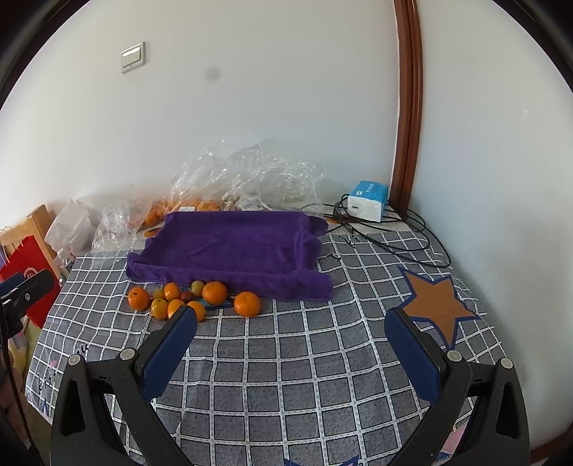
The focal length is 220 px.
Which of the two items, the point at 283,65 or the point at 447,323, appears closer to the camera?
the point at 447,323

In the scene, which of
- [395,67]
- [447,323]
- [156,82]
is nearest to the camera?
[447,323]

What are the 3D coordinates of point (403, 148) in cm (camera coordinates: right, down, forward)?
(33.9, -28.9, 55.8)

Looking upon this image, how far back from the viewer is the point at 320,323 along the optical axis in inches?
11.88

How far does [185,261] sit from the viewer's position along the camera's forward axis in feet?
1.346

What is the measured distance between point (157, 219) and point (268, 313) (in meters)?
0.456

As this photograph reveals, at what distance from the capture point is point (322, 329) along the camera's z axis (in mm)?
294

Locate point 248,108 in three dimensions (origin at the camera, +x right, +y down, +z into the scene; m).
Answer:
(-0.114, -0.363, 0.500)

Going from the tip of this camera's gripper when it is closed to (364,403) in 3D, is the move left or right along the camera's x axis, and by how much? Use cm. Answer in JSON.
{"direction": "right", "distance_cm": 8.4}

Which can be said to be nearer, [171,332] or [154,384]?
[154,384]

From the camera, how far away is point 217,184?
56.2 cm

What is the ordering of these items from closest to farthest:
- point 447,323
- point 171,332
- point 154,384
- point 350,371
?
point 154,384, point 171,332, point 350,371, point 447,323

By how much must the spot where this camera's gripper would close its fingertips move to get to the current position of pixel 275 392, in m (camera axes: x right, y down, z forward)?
(-0.019, 0.139, 0.089)

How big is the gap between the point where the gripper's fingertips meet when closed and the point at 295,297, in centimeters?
21.3

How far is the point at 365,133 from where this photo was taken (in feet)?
1.846

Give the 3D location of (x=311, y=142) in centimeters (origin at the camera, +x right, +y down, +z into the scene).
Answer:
(5.8, -28.5, 57.2)

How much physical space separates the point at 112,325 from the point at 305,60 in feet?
2.417

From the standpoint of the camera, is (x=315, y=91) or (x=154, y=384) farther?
(x=315, y=91)

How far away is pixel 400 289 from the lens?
34.3cm

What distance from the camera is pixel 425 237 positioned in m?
0.483

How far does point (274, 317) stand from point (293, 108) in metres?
0.514

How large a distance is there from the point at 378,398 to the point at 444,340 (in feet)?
0.465

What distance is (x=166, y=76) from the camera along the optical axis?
0.403m

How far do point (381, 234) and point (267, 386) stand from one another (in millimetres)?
399

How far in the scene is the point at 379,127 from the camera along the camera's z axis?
0.554 meters

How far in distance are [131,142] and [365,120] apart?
27.87 inches

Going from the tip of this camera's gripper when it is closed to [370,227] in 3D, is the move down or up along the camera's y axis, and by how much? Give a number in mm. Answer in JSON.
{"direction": "up", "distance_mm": 77}
